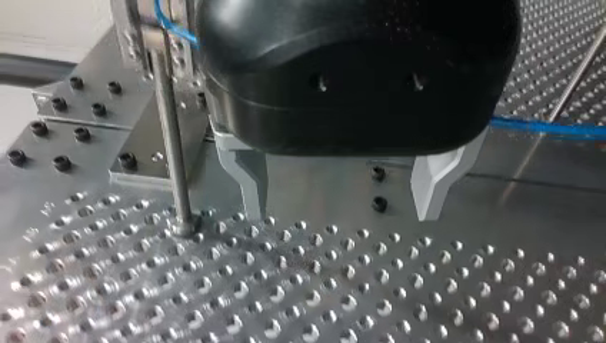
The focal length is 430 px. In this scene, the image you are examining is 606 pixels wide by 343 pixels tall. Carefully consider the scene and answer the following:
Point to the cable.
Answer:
[549, 129]

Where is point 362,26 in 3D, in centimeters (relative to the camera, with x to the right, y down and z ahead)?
(0.9, -2.5, 7.2)

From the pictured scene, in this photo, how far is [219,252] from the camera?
0.255 meters

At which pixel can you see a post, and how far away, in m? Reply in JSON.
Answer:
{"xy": [172, 143], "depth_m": 0.217}

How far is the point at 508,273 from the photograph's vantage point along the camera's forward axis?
266mm

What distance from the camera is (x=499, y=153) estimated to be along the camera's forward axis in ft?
1.147

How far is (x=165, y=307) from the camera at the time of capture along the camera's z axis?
22.7cm

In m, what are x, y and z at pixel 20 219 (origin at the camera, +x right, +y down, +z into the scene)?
(-0.168, 0.022, 0.257)

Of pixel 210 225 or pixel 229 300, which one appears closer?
pixel 229 300

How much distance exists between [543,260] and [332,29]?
26.3 centimetres

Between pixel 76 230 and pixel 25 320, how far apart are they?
57 mm

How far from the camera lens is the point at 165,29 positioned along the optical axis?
17.6cm

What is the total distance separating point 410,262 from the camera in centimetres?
26.4

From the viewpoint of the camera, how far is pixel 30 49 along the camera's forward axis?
5.315 ft

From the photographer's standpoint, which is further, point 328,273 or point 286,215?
point 286,215

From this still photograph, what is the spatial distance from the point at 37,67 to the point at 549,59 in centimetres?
52.5

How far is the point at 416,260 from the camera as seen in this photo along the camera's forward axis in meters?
0.266

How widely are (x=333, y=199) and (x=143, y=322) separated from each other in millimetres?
138

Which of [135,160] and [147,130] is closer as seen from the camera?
[135,160]
